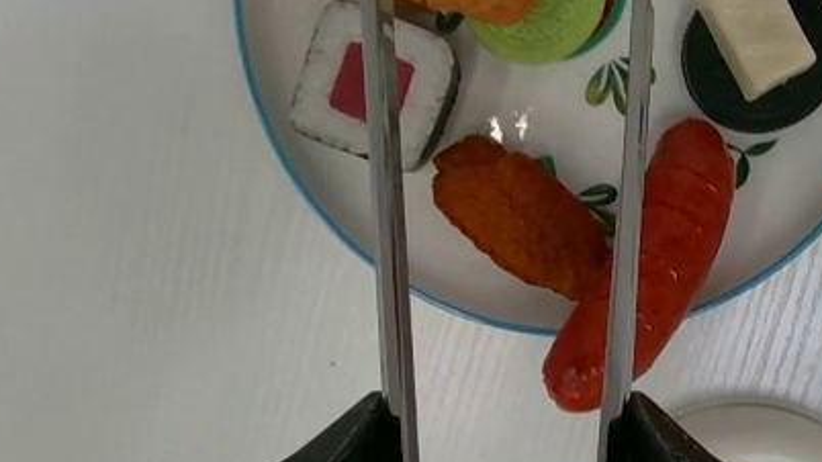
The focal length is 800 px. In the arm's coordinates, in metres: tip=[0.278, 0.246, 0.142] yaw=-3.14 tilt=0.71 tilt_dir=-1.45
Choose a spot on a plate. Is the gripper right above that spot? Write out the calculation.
Plate: at (553, 111)
Going straight down, the gripper lands at: (541, 304)
Gap right in the image ≈ 0.002 m
Gap up in the image ≈ 0.061 m
Image right, in the arm's axes = (cos(yaw), sin(yaw)) = (cos(-3.14), sin(-3.14)) = (-1.000, -0.002)
Image up, in the arm's axes = (-sin(yaw), cos(yaw)) = (0.002, -1.000)
Move = gap right × image right + gap up × image up = 0.002 × (-1.000, -0.002) + 0.061 × (0.002, -1.000) = (-0.002, -0.061) m
New position = tip + move = (0.278, 0.246) + (-0.002, -0.061) = (0.276, 0.185) m
Distance to move = √((-0.002)² + (-0.061)²) = 0.061 m
Lined up (within 0.02 m)? 0.061 ≥ 0.02, so no
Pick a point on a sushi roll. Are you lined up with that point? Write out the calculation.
Sushi roll: at (330, 86)
Going straight down, the gripper lands at: (541, 304)
Gap right in the image ≈ -0.062 m
Gap up in the image ≈ 0.066 m
Image right, in the arm's axes = (cos(yaw), sin(yaw)) = (cos(-3.14), sin(-3.14)) = (-1.000, -0.002)
Image up, in the arm's axes = (-sin(yaw), cos(yaw)) = (0.002, -1.000)
Move = gap right × image right + gap up × image up = -0.062 × (-1.000, -0.002) + 0.066 × (0.002, -1.000) = (0.062, -0.066) m
New position = tip + move = (0.278, 0.246) + (0.062, -0.066) = (0.340, 0.180) m
Distance to move = √(0.062² + (-0.066)²) = 0.091 m
Lined up (within 0.02 m)? 0.091 ≥ 0.02, so no
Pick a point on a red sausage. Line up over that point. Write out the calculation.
Red sausage: at (690, 172)
Going straight down, the gripper lands at: (541, 304)
Gap right in the image ≈ 0.043 m
Gap up in the image ≈ 0.043 m
Image right, in the arm's axes = (cos(yaw), sin(yaw)) = (cos(-3.14), sin(-3.14)) = (-1.000, -0.002)
Image up, in the arm's axes = (-sin(yaw), cos(yaw)) = (0.002, -1.000)
Move = gap right × image right + gap up × image up = 0.043 × (-1.000, -0.002) + 0.043 × (0.002, -1.000) = (-0.043, -0.043) m
New position = tip + move = (0.278, 0.246) + (-0.043, -0.043) = (0.235, 0.203) m
Distance to move = √((-0.043)² + (-0.043)²) = 0.061 m
Already lined up (within 0.02 m)? 0.061 ≥ 0.02, so no
